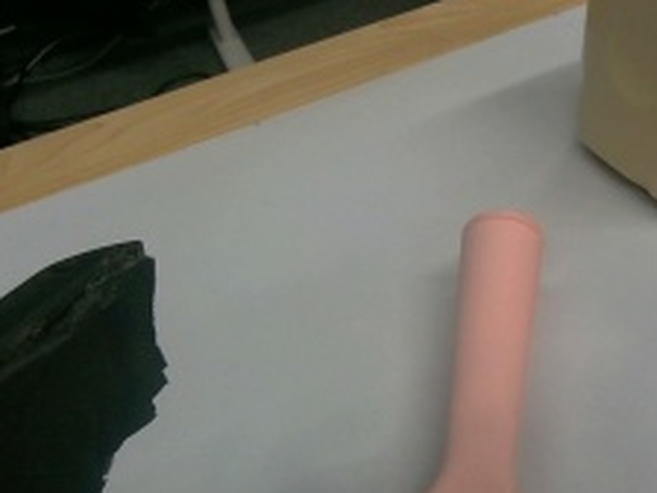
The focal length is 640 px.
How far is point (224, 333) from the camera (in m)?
0.253
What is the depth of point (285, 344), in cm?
24.6
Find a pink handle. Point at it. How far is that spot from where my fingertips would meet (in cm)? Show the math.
Where the fingertips would meet: pixel (459, 289), depth ≈ 11.4 cm
Pink handle: pixel (503, 239), depth ≈ 22.4 cm
Forward = object depth - fingertip depth = 22.4 - 11.4 = 11.0 cm
Right of the fingertips ≈ 2.5 cm
Down from the fingertips ≈ -1.0 cm
Distance = sqrt(forward^2 + right^2 + down^2) = sqrt(11.0^2 + 2.5^2 + (-1.0)^2) = 11.3 cm
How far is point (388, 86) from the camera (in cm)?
36.2
